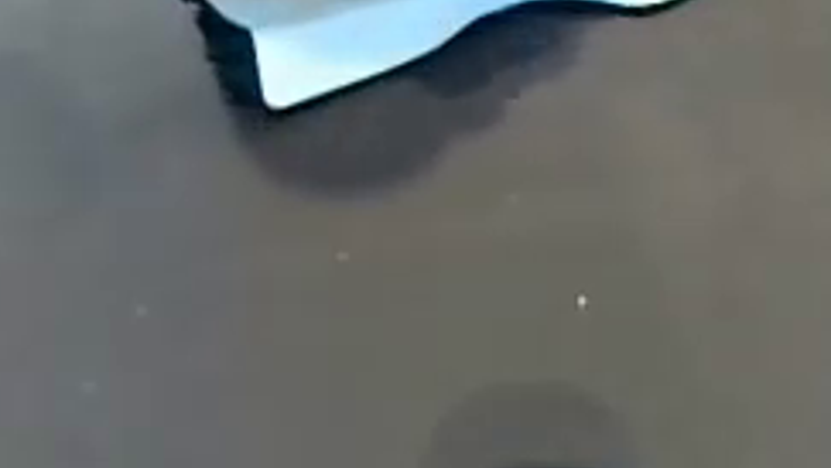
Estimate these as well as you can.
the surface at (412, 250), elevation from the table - 0.0cm
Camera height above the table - 24.5cm
